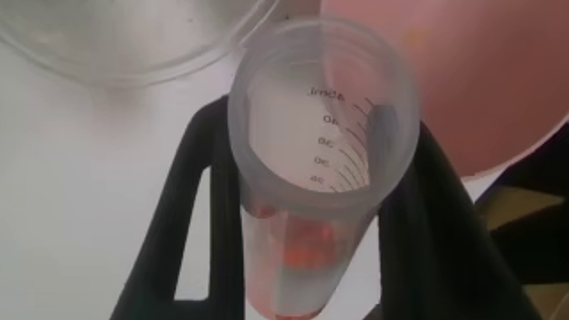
The real-world distance between the spot at pixel (511, 50) and the spot at pixel (57, 192) is approximately 214 millimetres.
The range from the camera to the spot at pixel (196, 24) is 239 millimetres.
The spot at pixel (105, 223) lies at roughly 261 millimetres from the camera.
In camera coordinates, the spot at pixel (136, 203) has a depth of 264 millimetres.
Judging by eye, the spot at pixel (511, 50) is 271 millimetres from the camera.
In the real scene, the spot at pixel (196, 24) and the spot at pixel (105, 223) are separated by 99 millimetres, point to point.
The direct distance between the spot at pixel (136, 203) and the spot at pixel (24, 184) works out to 50 millimetres.
